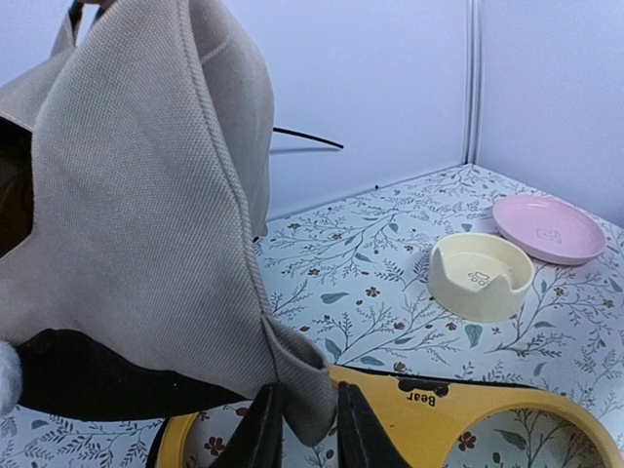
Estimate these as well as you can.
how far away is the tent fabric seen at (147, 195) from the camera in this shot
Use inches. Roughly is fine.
3 inches.
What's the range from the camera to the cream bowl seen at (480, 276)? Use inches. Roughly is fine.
14 inches.
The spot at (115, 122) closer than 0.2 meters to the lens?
Yes.
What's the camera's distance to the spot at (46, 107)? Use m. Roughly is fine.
0.07 meters.
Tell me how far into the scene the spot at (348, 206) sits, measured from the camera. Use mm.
572 millimeters.
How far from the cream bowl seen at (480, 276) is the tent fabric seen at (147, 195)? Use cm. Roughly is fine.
38 centimeters.
